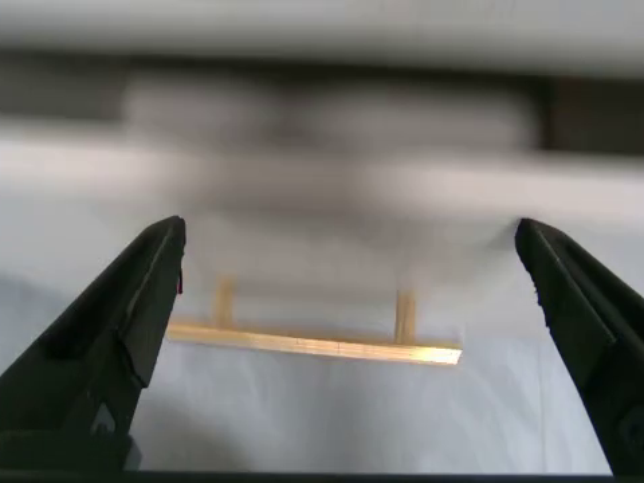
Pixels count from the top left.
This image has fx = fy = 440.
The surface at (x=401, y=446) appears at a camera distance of 616 mm.
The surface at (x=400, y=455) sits 613 mm from the camera.
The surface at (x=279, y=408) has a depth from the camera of 636 mm.
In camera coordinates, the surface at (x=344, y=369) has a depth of 646 mm.
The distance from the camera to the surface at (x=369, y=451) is 616 mm.
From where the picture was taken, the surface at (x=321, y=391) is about 640 mm away.
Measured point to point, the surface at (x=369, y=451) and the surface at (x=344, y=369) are 116 mm apart.
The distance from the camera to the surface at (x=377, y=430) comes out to 623 mm.
